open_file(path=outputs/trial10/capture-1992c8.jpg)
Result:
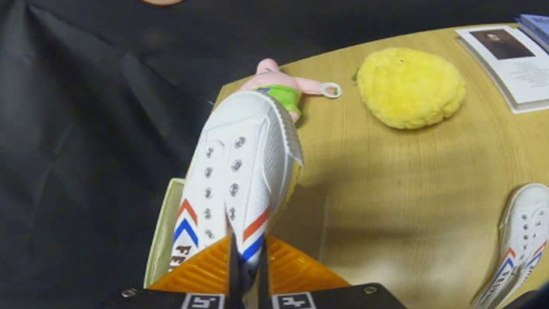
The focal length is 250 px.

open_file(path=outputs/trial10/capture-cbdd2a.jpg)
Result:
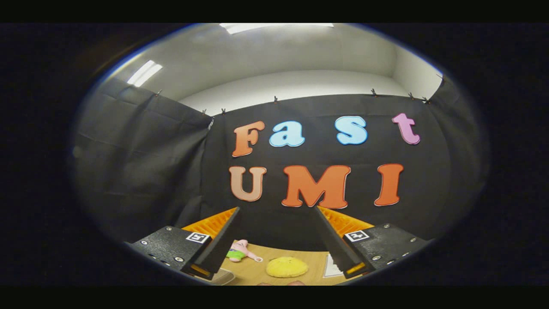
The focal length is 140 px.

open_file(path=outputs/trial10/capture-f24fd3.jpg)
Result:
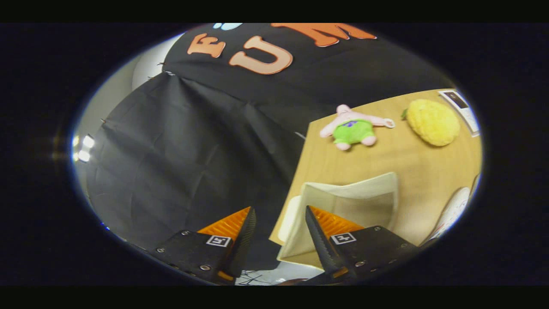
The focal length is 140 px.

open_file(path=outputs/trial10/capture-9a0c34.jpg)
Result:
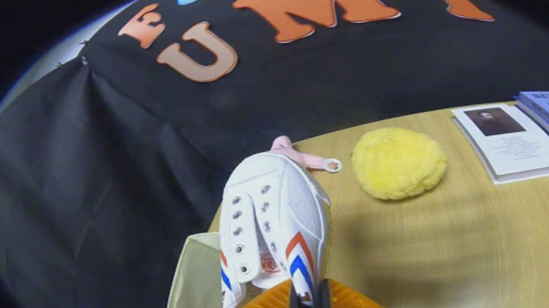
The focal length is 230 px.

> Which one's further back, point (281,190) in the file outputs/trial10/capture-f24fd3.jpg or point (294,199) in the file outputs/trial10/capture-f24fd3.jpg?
point (281,190) in the file outputs/trial10/capture-f24fd3.jpg
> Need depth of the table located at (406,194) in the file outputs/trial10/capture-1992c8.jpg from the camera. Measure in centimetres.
32.2
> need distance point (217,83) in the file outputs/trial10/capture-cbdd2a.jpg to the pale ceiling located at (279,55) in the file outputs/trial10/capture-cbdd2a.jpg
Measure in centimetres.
97.6
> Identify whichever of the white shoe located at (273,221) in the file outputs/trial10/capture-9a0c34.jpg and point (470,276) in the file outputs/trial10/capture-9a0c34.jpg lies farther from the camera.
point (470,276) in the file outputs/trial10/capture-9a0c34.jpg
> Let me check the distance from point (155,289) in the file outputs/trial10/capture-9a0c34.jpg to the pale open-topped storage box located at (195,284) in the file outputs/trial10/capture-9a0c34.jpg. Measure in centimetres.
64.5
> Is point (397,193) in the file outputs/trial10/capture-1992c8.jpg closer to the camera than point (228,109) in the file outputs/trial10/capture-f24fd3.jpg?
Yes.
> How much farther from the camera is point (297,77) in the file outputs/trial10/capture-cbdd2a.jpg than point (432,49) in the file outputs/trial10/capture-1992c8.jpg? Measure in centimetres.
97.1
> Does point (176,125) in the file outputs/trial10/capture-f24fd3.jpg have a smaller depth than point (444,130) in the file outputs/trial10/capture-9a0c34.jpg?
No.
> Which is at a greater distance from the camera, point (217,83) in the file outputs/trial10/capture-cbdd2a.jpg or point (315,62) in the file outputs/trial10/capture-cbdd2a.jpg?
point (217,83) in the file outputs/trial10/capture-cbdd2a.jpg
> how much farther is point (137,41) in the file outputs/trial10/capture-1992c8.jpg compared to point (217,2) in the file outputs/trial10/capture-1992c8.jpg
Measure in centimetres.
15.3
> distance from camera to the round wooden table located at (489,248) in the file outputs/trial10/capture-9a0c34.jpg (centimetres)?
19.3
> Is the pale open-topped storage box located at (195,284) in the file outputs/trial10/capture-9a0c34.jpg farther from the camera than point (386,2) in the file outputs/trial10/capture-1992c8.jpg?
No.
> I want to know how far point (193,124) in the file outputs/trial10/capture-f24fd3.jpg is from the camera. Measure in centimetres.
63.3
